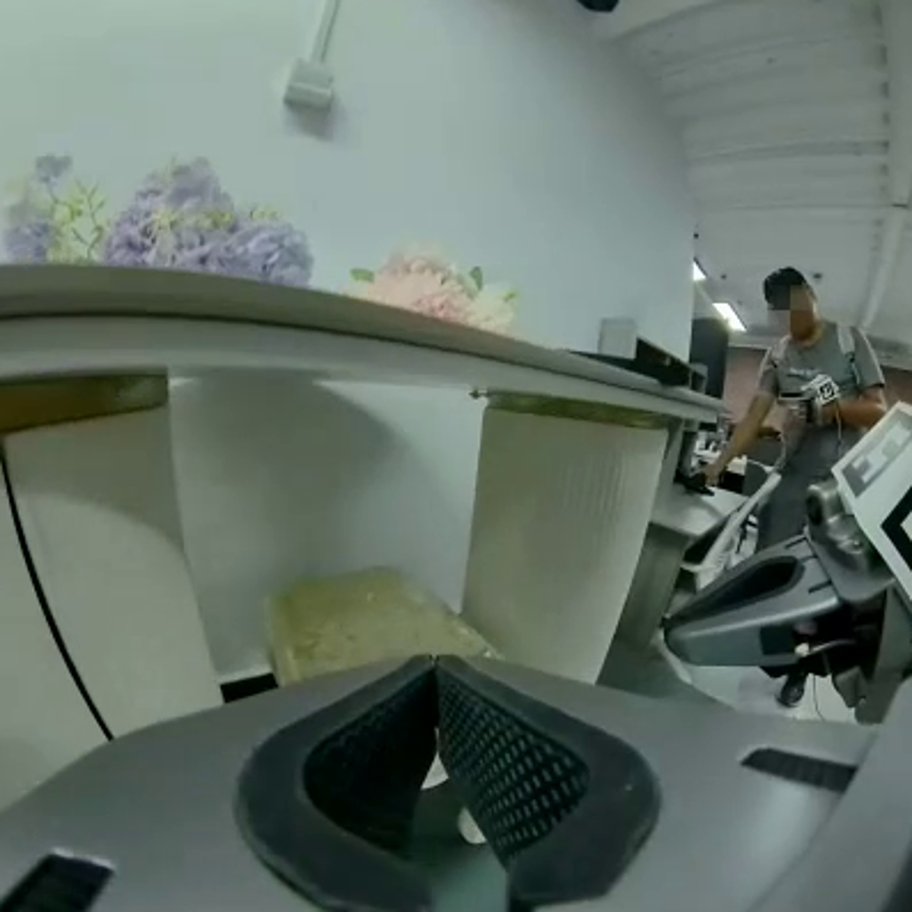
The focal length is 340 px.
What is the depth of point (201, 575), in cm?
58.8
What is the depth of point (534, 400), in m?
0.416
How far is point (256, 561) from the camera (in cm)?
64.4
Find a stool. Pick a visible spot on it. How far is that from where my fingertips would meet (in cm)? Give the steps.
Where the fingertips would meet: at (456, 646), depth: about 11.0 cm
Stool: at (371, 621), depth: about 45.0 cm
Ahead = object depth - fingertip depth = 45.0 - 11.0 = 34.0 cm
Right of the fingertips: about -9.2 cm
Down from the fingertips: about 12.9 cm
Total distance = sqrt(ahead^2 + right^2 + down^2) = sqrt(34.0^2 + (-9.2)^2 + 12.9^2) = 37.5 cm
